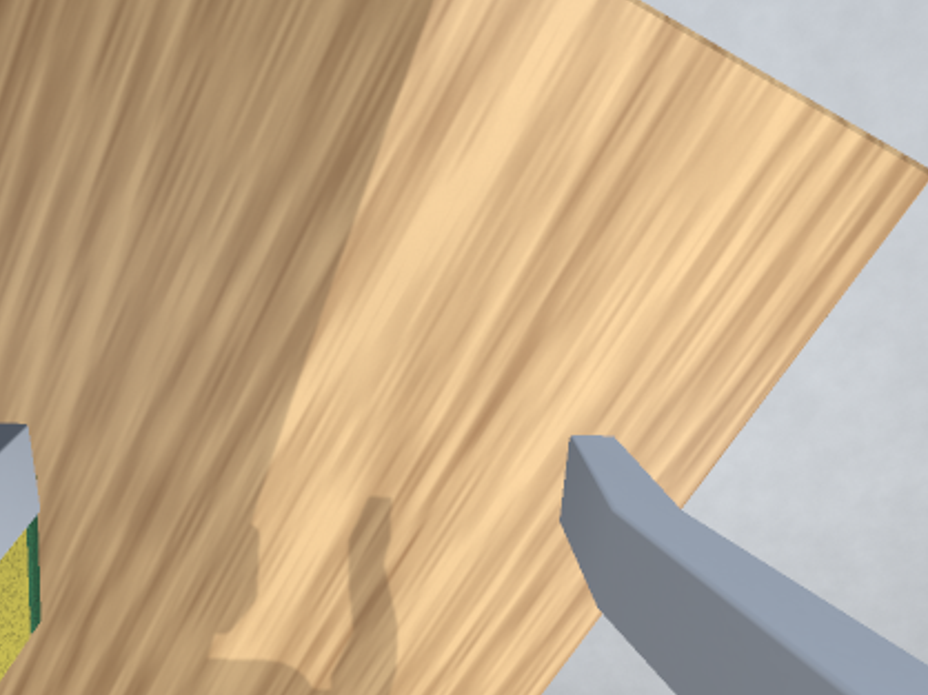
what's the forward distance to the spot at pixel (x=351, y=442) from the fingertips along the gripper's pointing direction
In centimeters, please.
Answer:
9.6 cm.
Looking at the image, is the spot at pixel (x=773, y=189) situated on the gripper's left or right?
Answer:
Right.
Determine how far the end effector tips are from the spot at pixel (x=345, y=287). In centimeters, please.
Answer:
9.7 cm.
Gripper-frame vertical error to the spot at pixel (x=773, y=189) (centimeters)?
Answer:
Up: 2.9 cm.
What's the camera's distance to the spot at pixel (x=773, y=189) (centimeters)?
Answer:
18.1 cm.
